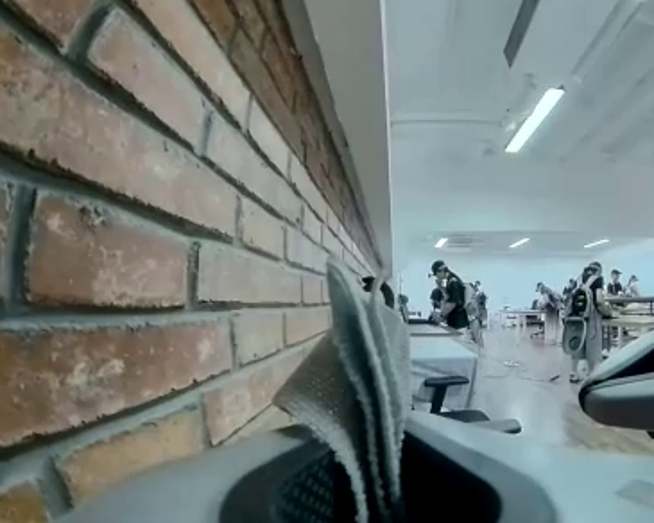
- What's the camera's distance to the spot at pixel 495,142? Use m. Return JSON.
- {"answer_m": 2.742}
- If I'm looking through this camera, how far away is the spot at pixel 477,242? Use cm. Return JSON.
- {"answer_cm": 412.4}
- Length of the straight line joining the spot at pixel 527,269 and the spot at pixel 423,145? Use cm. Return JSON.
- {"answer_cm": 287.6}
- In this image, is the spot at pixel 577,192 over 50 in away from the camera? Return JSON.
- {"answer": true}
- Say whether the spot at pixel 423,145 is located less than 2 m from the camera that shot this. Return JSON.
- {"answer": false}
